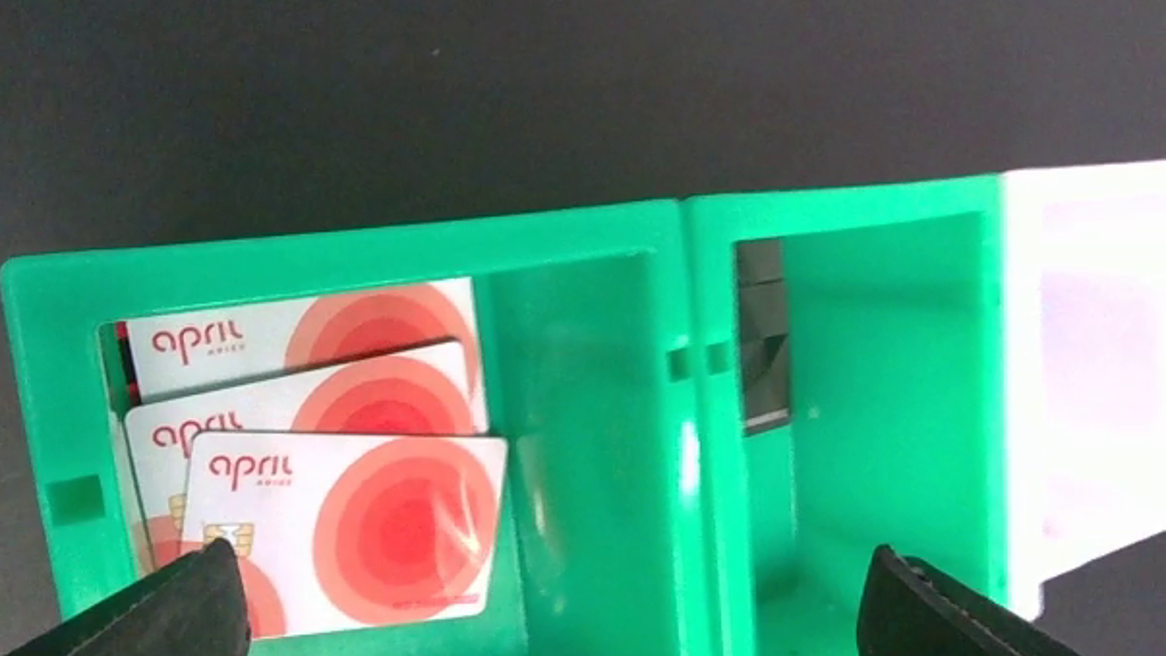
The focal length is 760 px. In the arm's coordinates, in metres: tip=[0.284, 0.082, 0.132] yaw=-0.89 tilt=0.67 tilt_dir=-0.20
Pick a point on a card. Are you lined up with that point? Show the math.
Card: pixel (350, 529)
Spot straight below the gripper: (318, 443)
Offset right in the image ≈ 0.008 m
Offset up in the image ≈ -0.023 m
Image right, in the arm's axes = (cos(yaw), sin(yaw)) = (cos(-0.89), sin(-0.89)) = (0.629, -0.777)
Image up, in the arm's axes = (-sin(yaw), cos(yaw)) = (0.777, 0.629)
Move = offset right · image right + offset up · image up = 0.008 · (0.629, -0.777) + (-0.023) · (0.777, 0.629) = (-0.013, -0.021) m
Goal = tip + move = (0.284, 0.082) + (-0.013, -0.021) = (0.271, 0.061) m
Length of the move = √((-0.013)² + (-0.021)²) = 0.025 m
Lined up (within 0.02 m)? 0.025 ≥ 0.02, so no
